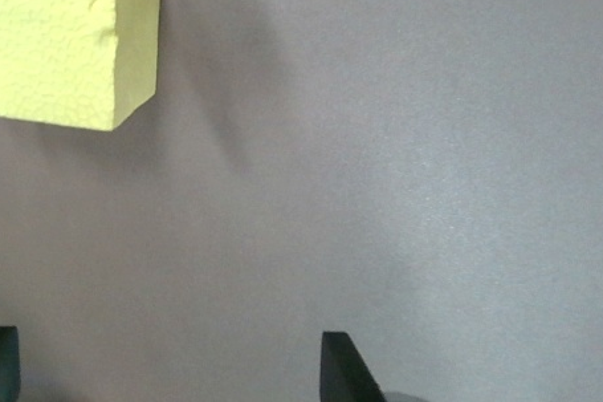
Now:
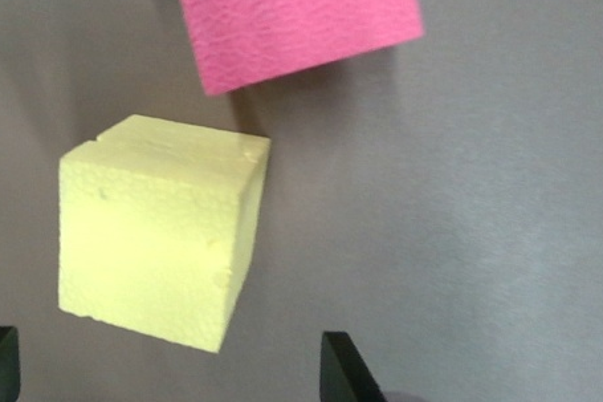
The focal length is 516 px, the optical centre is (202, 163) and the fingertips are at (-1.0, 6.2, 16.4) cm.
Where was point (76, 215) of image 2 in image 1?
out of view
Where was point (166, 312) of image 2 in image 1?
[56, 93]
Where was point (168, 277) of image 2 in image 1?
[55, 52]
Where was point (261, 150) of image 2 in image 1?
out of view
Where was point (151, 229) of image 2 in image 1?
out of view
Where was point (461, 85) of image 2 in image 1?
out of view
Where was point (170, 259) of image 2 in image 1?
[55, 29]
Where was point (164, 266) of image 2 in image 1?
[50, 38]
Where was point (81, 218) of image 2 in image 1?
out of view
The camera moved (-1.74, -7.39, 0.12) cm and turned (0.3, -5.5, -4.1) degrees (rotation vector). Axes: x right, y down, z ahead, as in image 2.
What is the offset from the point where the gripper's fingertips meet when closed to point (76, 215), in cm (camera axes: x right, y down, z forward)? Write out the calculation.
Match in image 1: out of view, so can't triangulate
Depth by eye: about 16.7 cm
Right of the camera = (x - centre x) * depth / focal length = (76 - 202) * 16.7 / 516 = -4.1 cm
Down from the camera = (y - centre y) * depth / focal length = (215 - 163) * 16.7 / 516 = 1.7 cm
Offset = (right, down, depth) - fingertips = (-4.1, 1.7, 16.7) - (-1.0, 6.2, 16.4) = (-3.1, -4.5, 0.3) cm
Is that point where the fingertips would close? no
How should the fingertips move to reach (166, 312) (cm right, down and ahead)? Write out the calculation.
Match in image 1: (56, 93)
Lens distortion: small
Corrected for the turn = (56, 93) rotated by (-0.3, 5.5, 4.1) degrees = (113, 89)
Parallax in y = 89 - 312 = -223 px
Pixels from centre = 89 - 163 = -74 px
Depth = (focal length * move down - pixels from centre * move ahead) / parallax = (516 * (-7.39) - (-74) * 0.12) / (-223) = (-3813.24 - (-8.88)) / (-223) = -3804.36 / (-223) = 17.1 cm
Right of the camera = (x - centre x) * depth / focal length = (166 - 202) * 17.1 / 516 = -1.2 cm
Down from the camera = (y - centre y) * depth / focal length = (312 - 163) * 17.1 / 516 = 4.9 cm
Offset = (right, down, depth) - fingertips = (-1.2, 4.9, 17.1) - (-1.0, 6.2, 16.4) = (-0.2, -1.3, 0.7) cm
Is that point where the fingertips would close? maybe
